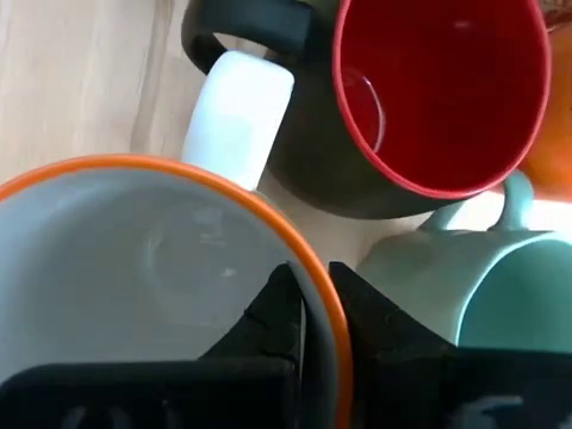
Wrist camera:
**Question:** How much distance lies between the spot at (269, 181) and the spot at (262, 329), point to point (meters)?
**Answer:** about 0.165 meters

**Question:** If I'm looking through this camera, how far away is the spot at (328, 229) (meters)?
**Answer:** about 0.238 meters

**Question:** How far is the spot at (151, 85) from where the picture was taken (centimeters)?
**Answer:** about 24.7 centimeters

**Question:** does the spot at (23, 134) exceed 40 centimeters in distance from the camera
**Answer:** no

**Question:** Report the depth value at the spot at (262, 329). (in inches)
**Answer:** about 2.7 inches

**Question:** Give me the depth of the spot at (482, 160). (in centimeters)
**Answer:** about 15.8 centimeters

